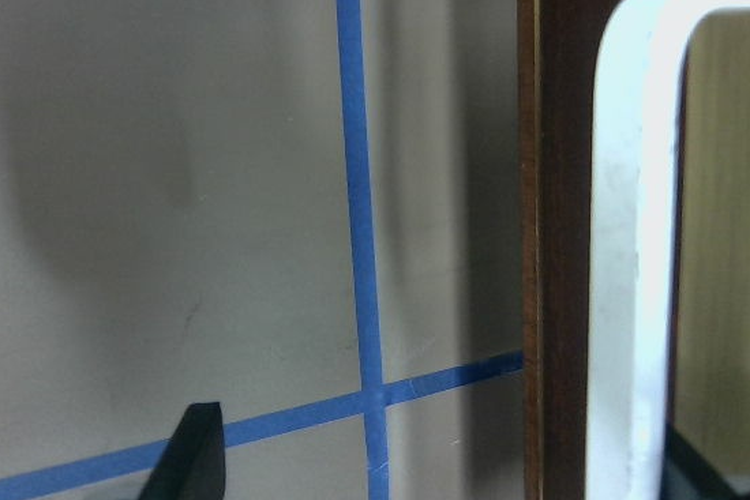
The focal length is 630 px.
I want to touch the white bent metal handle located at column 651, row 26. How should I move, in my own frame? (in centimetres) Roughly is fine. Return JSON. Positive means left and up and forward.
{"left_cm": -4, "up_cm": 9, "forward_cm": -2}
